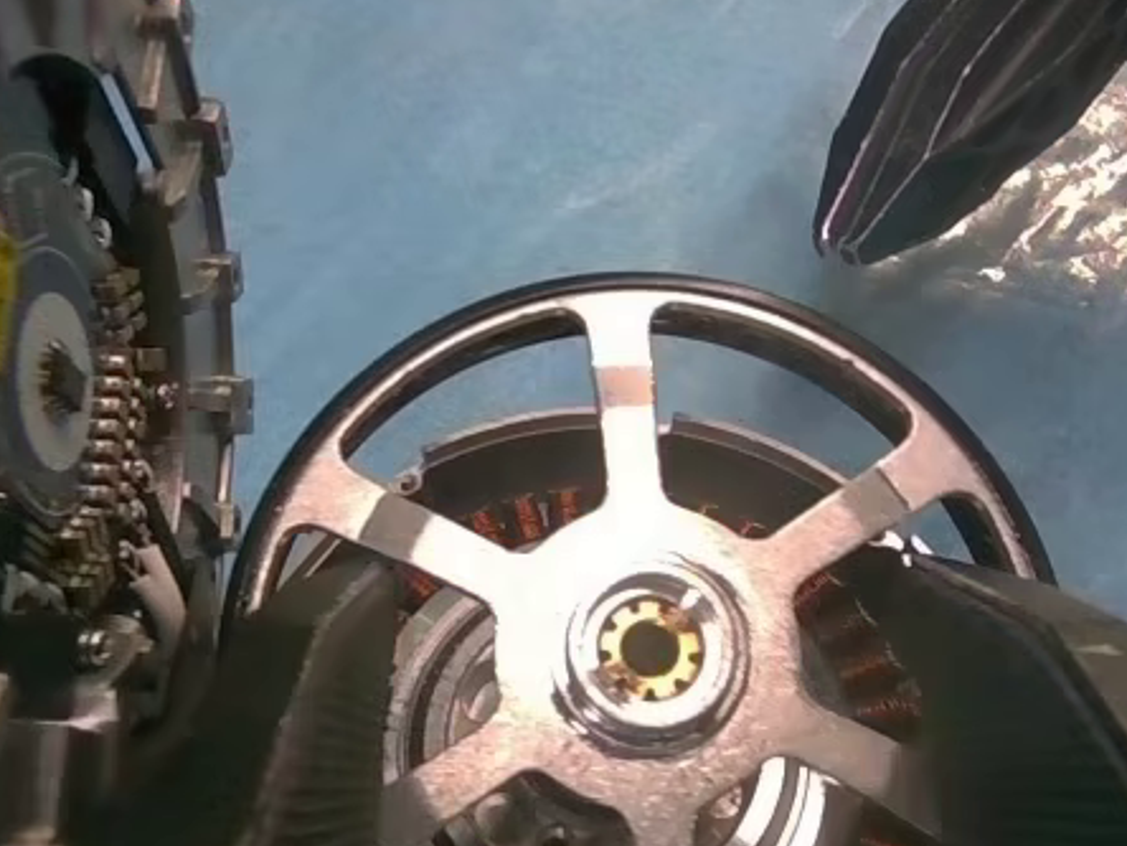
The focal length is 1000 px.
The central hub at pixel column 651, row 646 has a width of 1.6 cm.
